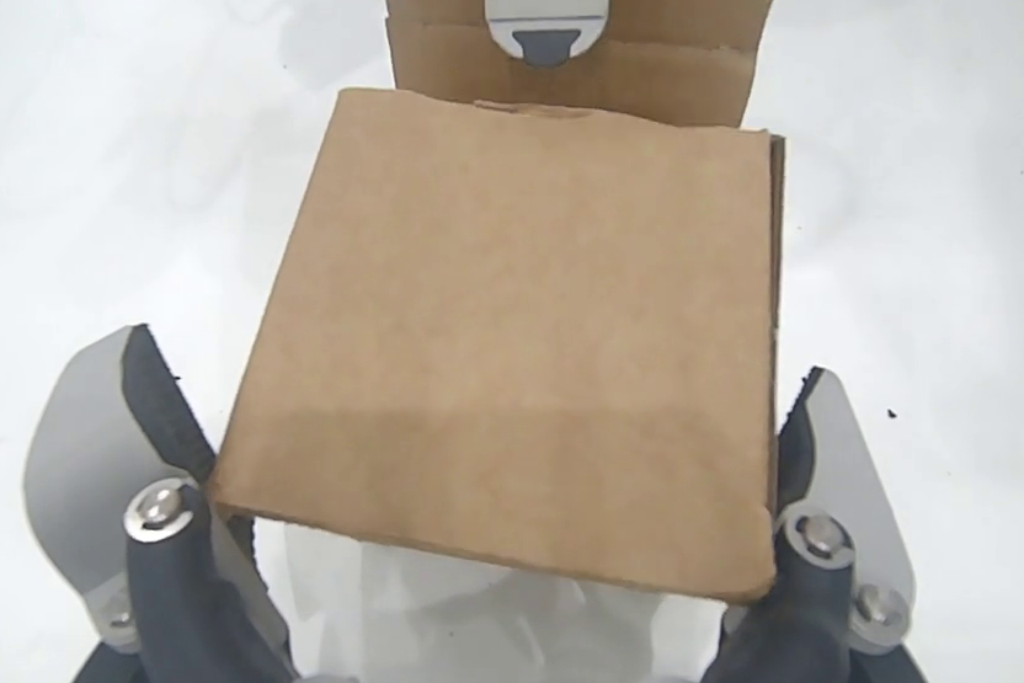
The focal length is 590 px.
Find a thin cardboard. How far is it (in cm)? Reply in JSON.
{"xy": [513, 348], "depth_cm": 8.9}
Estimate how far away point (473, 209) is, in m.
0.100
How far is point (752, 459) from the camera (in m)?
0.080
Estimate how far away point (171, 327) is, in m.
0.188
